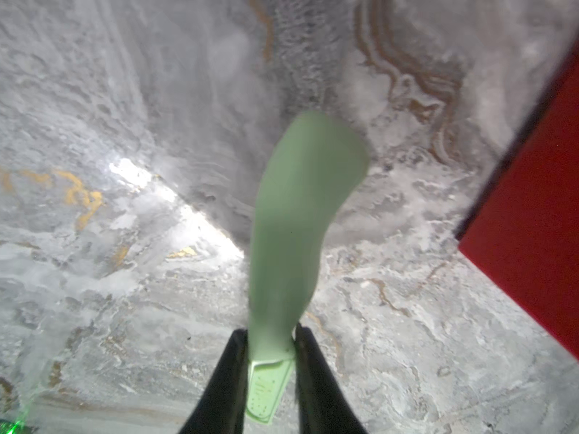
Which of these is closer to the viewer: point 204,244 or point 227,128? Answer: From the camera's viewpoint, the closer of point 204,244 and point 227,128 is point 227,128.
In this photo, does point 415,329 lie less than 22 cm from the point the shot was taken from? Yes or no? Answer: yes
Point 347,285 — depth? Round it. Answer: The estimated depth of point 347,285 from the camera is 14 cm.
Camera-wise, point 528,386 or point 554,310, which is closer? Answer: Measured from the camera, the closer of point 528,386 and point 554,310 is point 554,310.
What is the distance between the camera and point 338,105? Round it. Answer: The camera sees point 338,105 at a depth of 9 cm.
